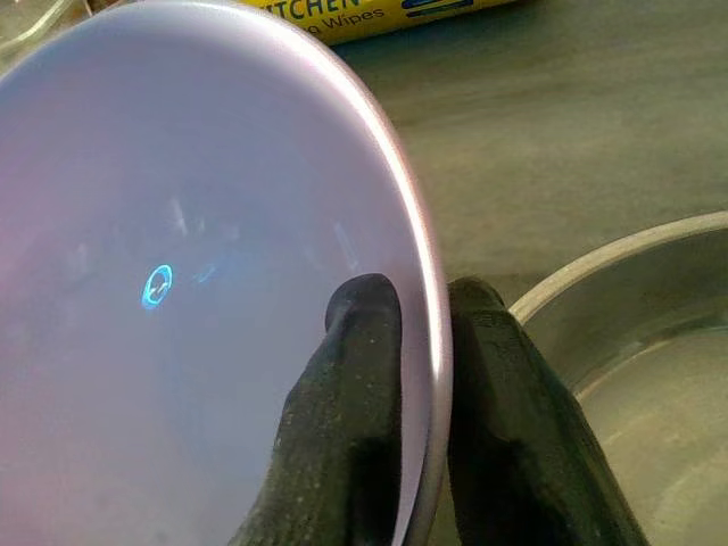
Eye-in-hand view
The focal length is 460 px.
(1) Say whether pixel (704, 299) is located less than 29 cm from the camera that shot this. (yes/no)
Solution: Yes
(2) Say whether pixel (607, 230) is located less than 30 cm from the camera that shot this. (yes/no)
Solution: Yes
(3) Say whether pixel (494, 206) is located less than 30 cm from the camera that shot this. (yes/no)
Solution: Yes
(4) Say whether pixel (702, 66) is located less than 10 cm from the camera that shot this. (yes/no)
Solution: No
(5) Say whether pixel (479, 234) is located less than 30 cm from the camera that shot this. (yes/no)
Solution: Yes
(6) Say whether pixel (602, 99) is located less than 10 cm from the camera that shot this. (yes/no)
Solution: No
